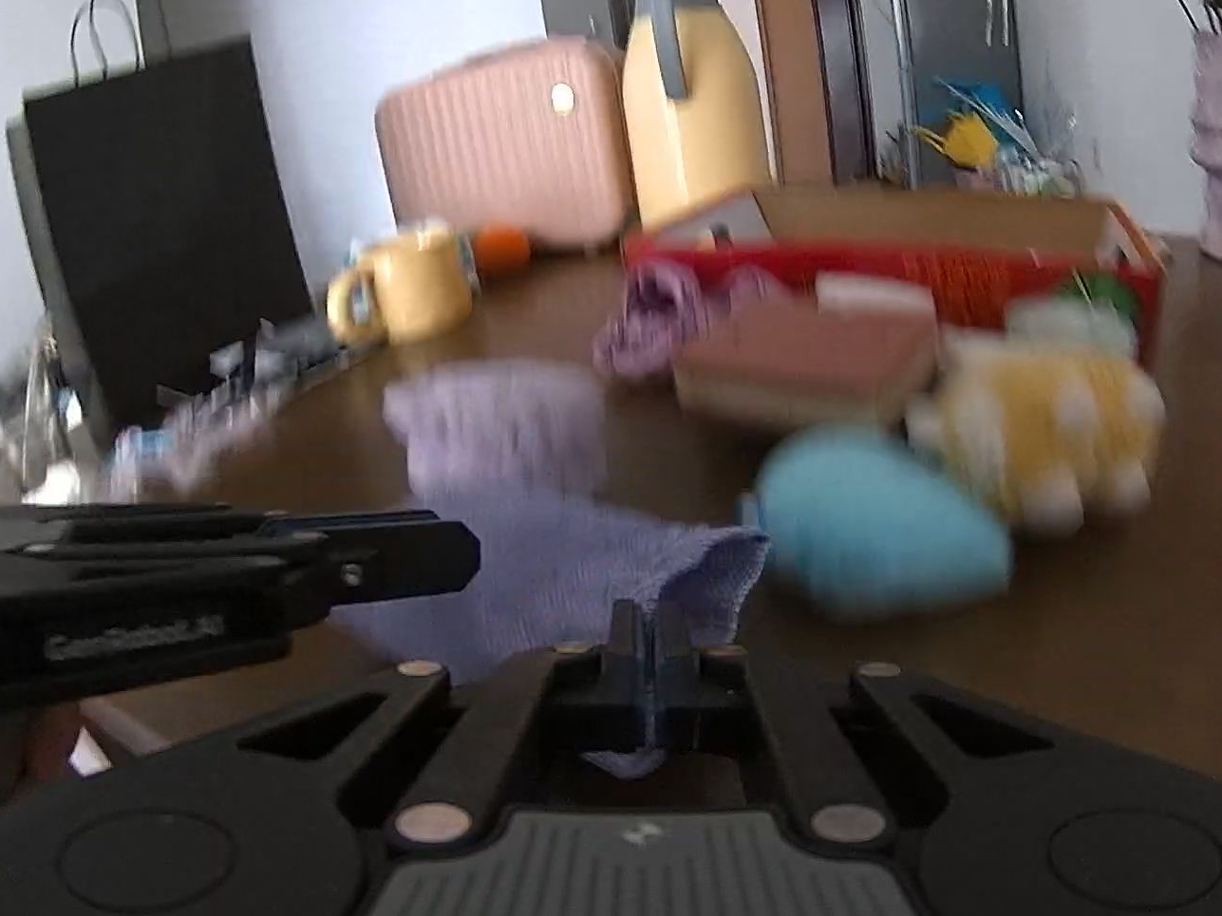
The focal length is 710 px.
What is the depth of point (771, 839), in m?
0.054
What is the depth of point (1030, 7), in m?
2.029
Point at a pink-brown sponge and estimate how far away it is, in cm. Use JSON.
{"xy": [805, 364], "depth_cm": 27.6}
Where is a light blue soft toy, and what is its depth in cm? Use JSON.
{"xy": [872, 525], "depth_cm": 20.7}
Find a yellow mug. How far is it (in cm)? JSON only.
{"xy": [406, 288], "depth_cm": 56.5}
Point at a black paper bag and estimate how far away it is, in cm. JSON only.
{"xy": [159, 212], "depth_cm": 49.7}
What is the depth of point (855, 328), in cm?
28.8
